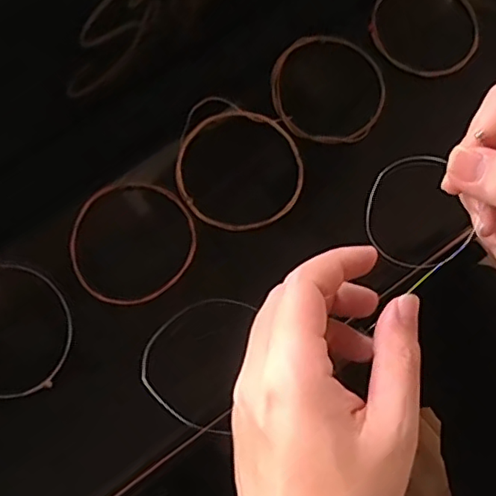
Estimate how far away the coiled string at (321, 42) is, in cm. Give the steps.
Opposite edges: (270, 91), (386, 91)
True size ≈ 7.4 cm
Apparent size = 386 − 270 = 116 px
Focal length ≈ 590 px
Depth = focal length × true size ÷ apparent size = 590 × 7.4 ÷ 116 = 37.6 cm
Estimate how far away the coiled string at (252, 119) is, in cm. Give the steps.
Opposite edges: (174, 169), (304, 169)
True size ≈ 7.9 cm
Apparent size = 304 − 174 = 130 px
Depth = focal length × true size ÷ apparent size = 590 × 7.9 ÷ 130 = 35.9 cm
